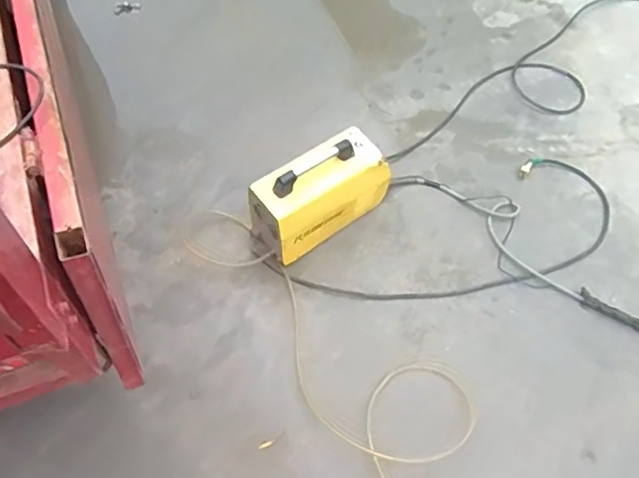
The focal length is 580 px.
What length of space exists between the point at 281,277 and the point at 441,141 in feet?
2.534

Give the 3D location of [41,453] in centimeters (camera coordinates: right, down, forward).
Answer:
(-69.9, 54.0, 145.6)

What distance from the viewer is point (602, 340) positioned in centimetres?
161.9

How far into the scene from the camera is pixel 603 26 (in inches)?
94.46

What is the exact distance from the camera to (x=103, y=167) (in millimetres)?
1877

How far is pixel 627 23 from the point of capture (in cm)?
241.5

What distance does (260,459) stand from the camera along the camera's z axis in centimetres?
138.5

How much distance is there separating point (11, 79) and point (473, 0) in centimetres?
198.0

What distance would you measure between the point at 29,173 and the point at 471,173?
1407 millimetres

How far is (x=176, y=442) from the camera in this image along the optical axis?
143.9cm

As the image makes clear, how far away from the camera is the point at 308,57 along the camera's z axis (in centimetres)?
210.3

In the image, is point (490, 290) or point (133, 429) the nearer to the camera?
point (133, 429)

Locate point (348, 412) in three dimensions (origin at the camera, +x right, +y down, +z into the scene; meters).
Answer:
(0.072, 0.428, 1.427)

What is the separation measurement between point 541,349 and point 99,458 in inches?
47.09

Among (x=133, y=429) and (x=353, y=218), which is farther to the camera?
(x=353, y=218)

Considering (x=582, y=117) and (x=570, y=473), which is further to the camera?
(x=582, y=117)

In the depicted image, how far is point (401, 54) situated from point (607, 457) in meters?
1.508

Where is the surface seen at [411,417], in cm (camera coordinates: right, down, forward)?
(23.2, 44.8, 145.7)

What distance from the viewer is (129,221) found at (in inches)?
70.88

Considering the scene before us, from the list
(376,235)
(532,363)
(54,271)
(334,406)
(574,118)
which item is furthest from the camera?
(574,118)

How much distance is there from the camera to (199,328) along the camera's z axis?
63.50 inches

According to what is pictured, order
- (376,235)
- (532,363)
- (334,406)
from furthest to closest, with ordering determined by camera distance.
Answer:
(376,235) → (532,363) → (334,406)

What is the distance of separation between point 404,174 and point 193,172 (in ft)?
2.265
